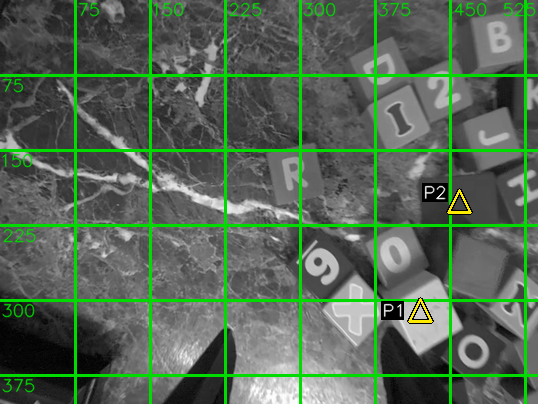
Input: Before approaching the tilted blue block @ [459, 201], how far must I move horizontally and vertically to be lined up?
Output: right 91 millimetres, then up 14 millimetres
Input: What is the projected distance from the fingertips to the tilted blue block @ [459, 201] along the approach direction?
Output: 74 millimetres
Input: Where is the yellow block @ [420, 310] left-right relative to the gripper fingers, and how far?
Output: right 61 millimetres
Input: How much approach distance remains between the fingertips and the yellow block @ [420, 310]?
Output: 36 millimetres
